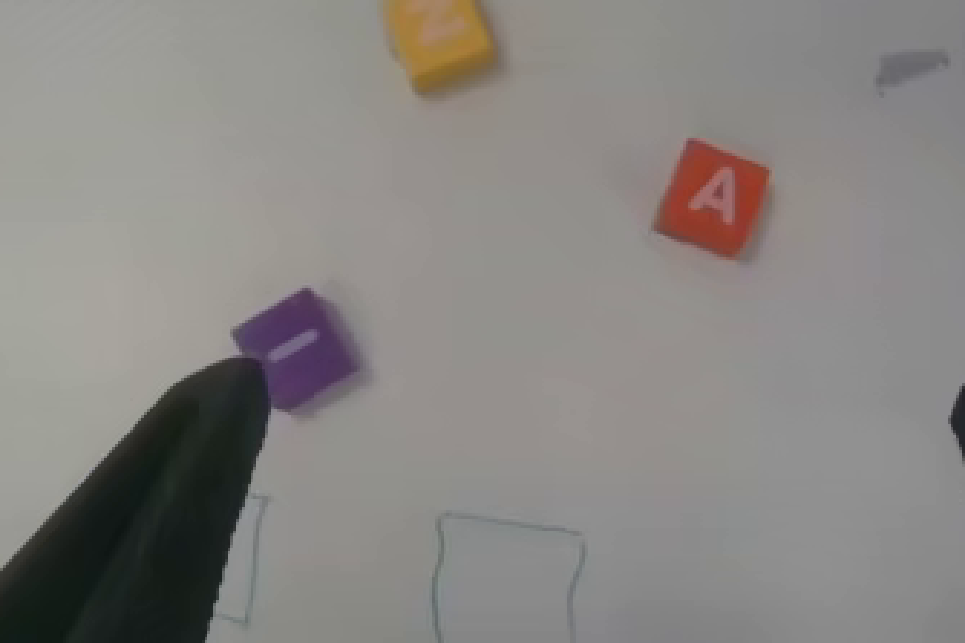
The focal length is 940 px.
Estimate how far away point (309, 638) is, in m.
0.317
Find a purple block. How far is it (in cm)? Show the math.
Position in the image: (292, 338)
Opposite edges: (271, 306), (322, 390)
Size in the image = √((322 − 271)² + (390 − 306)²) = 98 px
True size ≈ 3.2 cm
Distance = focal length × true size / size in the image = 940 × 3.2 / 98 = 30.7 cm
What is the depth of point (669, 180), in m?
0.328
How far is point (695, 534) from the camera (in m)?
0.324
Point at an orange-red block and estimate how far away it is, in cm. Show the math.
Position in the image: (707, 209)
Opposite edges: (697, 244), (730, 154)
Size in the image = √((730 − 697)² + (244 − 154)²) = 96 px
True size ≈ 3.2 cm
Distance = focal length × true size / size in the image = 940 × 3.2 / 96 = 31.3 cm
